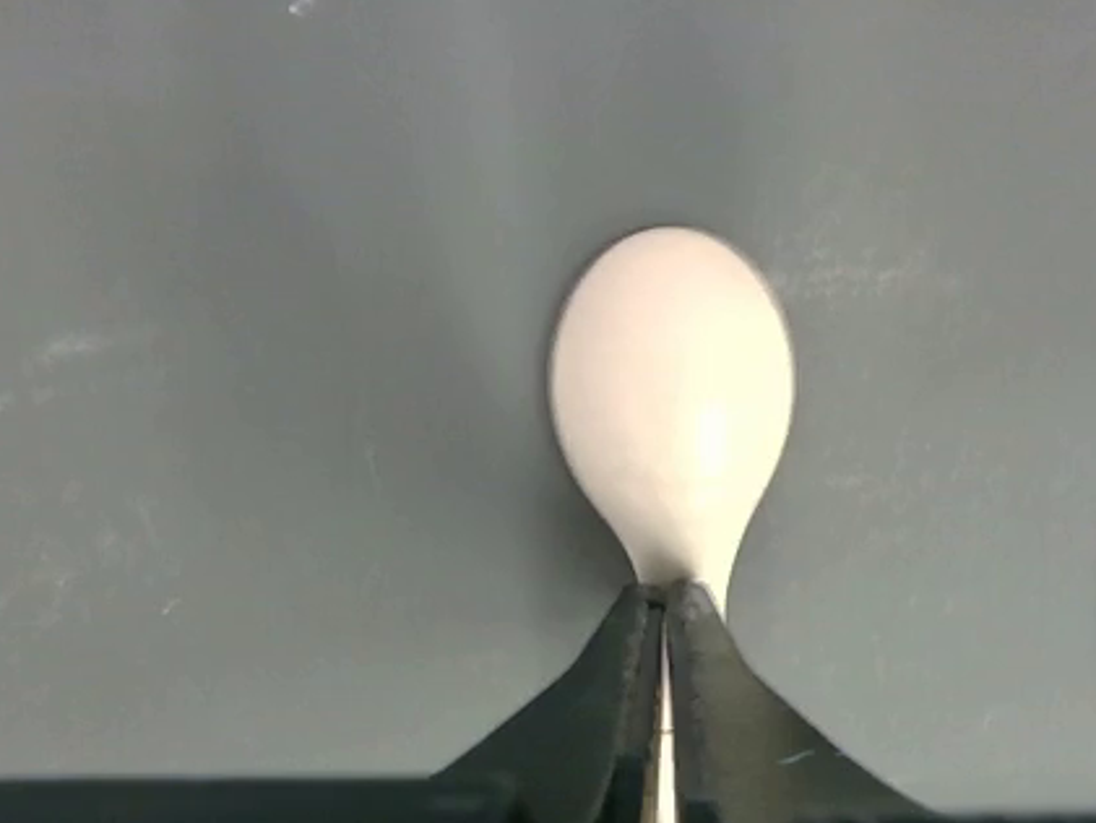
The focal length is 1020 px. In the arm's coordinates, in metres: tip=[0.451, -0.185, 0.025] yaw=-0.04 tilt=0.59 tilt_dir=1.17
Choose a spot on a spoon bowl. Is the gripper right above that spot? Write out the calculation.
Spoon bowl: pixel (672, 394)
Going straight down, the gripper lands at: (655, 595)
Offset right in the image ≈ 0.001 m
Offset up in the image ≈ 0.033 m
Image right, in the arm's axes = (cos(yaw), sin(yaw)) = (cos(-0.04), sin(-0.04)) = (0.999, -0.040)
Image up, in the arm's axes = (-sin(yaw), cos(yaw)) = (0.040, 0.999)
Move = offset right · image right + offset up · image up = 0.001 · (0.999, -0.040) + 0.033 · (0.040, 0.999) = (0.002, 0.033) m
New position = tip + move = (0.451, -0.185) + (0.002, 0.033) = (0.453, -0.152) m
Distance to move = √(0.002² + 0.033²) = 0.033 m
Lined up (within 0.02 m)? 0.033 ≥ 0.02, so no
